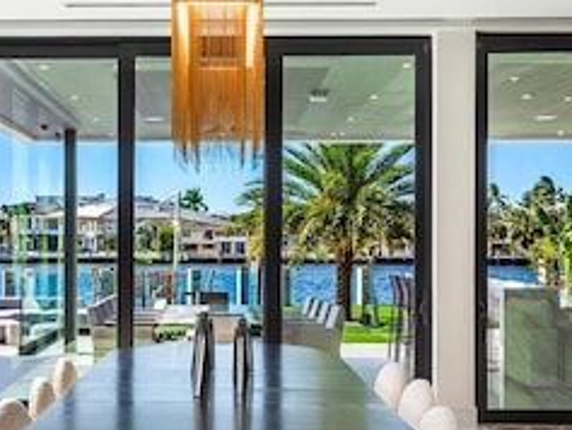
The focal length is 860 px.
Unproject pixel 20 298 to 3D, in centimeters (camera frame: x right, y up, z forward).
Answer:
(-213, -67, 666)

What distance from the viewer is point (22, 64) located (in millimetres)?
6616

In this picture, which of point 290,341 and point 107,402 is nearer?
point 107,402

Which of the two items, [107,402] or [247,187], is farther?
[247,187]

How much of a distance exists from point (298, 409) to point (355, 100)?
14.0 feet

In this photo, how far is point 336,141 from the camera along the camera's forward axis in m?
6.79

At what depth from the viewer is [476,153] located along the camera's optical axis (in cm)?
672

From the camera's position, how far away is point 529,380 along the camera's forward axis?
6850 millimetres

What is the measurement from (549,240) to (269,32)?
2.68 meters

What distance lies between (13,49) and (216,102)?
11.0 feet

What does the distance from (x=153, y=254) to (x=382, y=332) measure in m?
1.91

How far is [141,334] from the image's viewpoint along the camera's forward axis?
6.66 meters

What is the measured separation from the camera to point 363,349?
6.89 metres

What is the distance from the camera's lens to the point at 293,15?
6.31 m

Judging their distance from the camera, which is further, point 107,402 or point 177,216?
point 177,216

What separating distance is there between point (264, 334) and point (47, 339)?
1.75 metres

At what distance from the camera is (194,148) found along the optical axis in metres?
3.79

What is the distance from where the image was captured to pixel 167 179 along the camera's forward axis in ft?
21.8

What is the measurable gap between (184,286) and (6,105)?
2010 mm

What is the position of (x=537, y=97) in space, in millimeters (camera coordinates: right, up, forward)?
(1909, 898, 6942)

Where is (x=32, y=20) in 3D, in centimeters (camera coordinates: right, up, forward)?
(-192, 146, 636)
